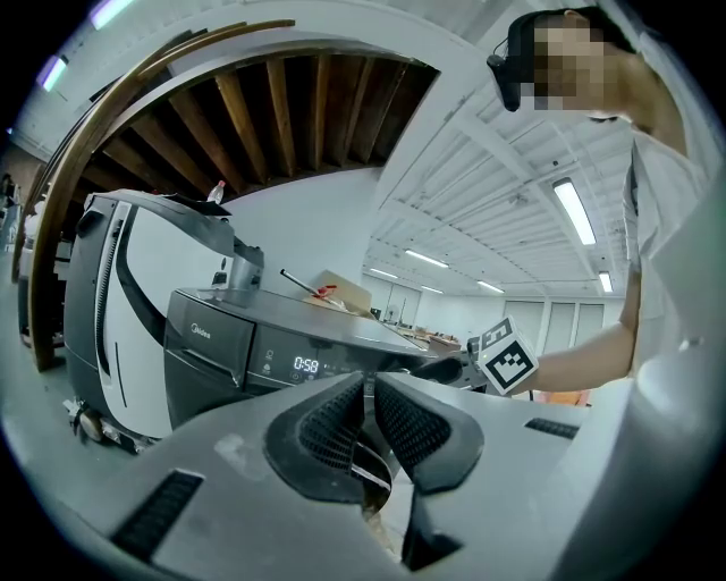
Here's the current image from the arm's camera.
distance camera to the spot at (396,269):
5.15 m
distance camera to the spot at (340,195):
1.69 m
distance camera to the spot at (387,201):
2.47 m
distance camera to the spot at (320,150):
1.28 m
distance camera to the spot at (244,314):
0.26 m
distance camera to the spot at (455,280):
4.82 m
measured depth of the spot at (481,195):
1.74 m
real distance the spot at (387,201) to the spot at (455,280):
3.51 m
